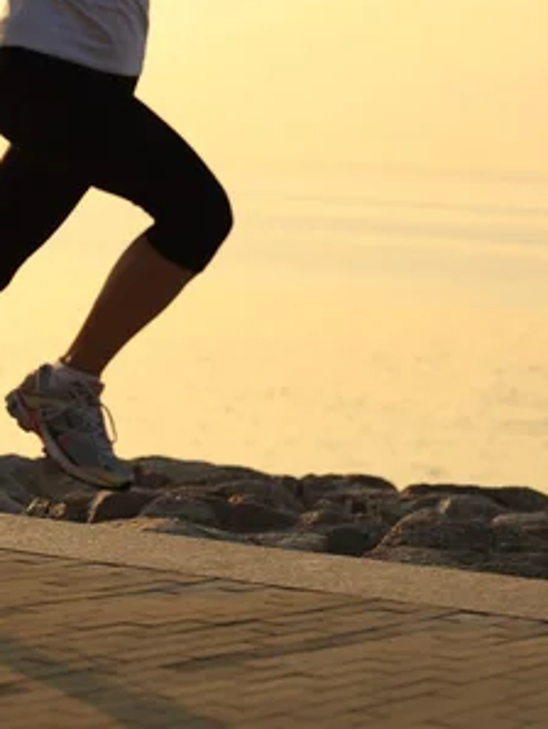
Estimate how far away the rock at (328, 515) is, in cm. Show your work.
Opposite edges: (300, 520), (350, 513)
Real span: about 23.0 cm
Apparent span = sqrt((350 - 300)^2 + (520 - 513)^2) = 50 px
Focal length: about 2700 px
Depth = focal length * real span / apparent span = 2700 * 23.0 / 50 = 1242.0 cm
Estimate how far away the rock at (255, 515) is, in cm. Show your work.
Opposite edges: (223, 509), (296, 522)
Real span: about 32.6 cm
Apparent span = sqrt((296 - 223)^2 + (522 - 509)^2) = 74 px
Depth = focal length * real span / apparent span = 2700 * 32.6 / 74 = 1189.5 cm
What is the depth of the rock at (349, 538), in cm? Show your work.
Opposite edges: (323, 535), (382, 535)
Real span: about 23.4 cm
Apparent span = 382 - 323 = 59 px
Depth = focal length * real span / apparent span = 2700 * 23.4 / 59 = 1070.8 cm
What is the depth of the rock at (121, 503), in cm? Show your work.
Opposite edges: (88, 506), (156, 498)
Real span: about 30.3 cm
Apparent span = sqrt((156 - 88)^2 + (506 - 498)^2) = 68 px
Depth = focal length * real span / apparent span = 2700 * 30.3 / 68 = 1203.1 cm
